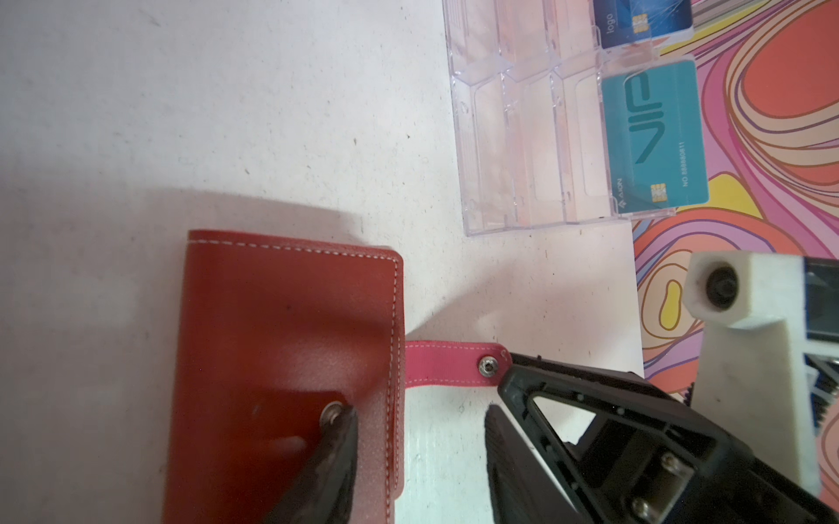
what's the in-plane offset to the blue credit card at [630, 20] from the tool tip's line
A) 5 in right, 5 in down B) 5 in left, 5 in up C) 5 in left, 5 in down D) 5 in right, 5 in up
D
Robot self-check: advance 10 in in gripper direction; still short of the blue credit card at [630, 20]?
A) No B) Yes
A
